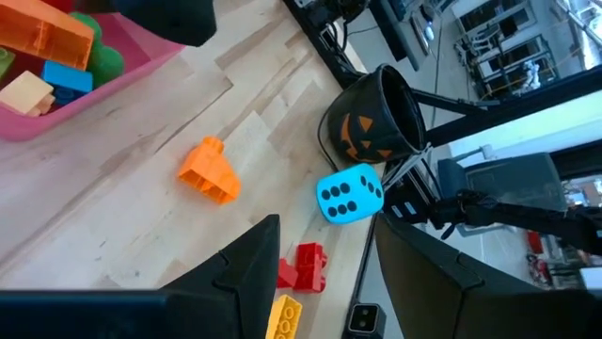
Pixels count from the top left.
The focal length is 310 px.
How much space is there between your fingertips and the teal die? Answer: Roughly 357 mm.
For the next grasp on the black bucket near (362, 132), shift left or shift right? Answer: Right.
How far in front of the end effector tip, along its axis, is the black bucket? Answer: Roughly 419 mm.
